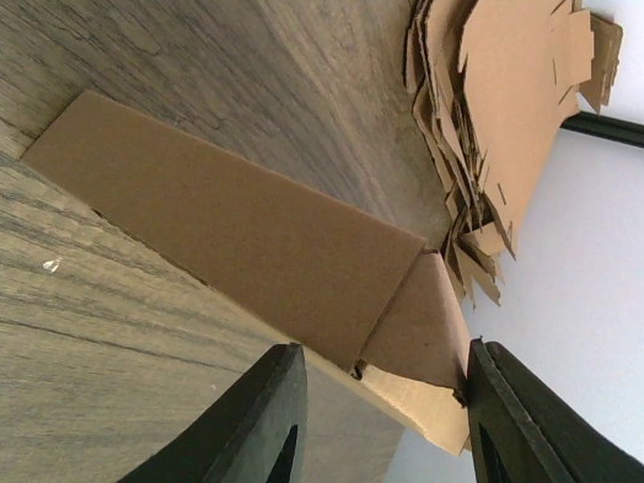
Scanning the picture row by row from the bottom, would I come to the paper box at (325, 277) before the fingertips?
no
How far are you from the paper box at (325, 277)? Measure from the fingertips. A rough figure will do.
0.02 m
